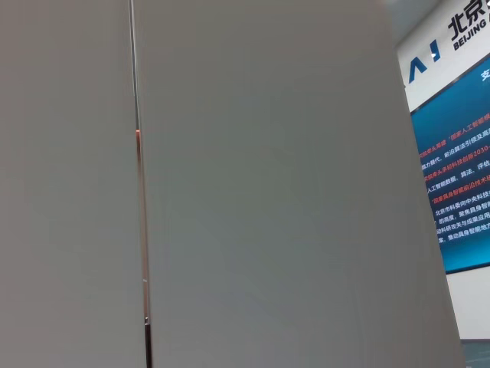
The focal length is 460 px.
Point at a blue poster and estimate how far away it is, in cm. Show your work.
Pixel: (452, 126)
Edges: (450, 86), (450, 272)
Size in pixels = 272 - 86 = 186 px
True size ≈ 241.2 cm
Depth = focal length × true size / size in pixels = 460 × 241.2 / 186 = 596.5 cm
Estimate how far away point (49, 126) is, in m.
0.47
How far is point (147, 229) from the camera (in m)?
0.48
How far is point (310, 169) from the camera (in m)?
0.58
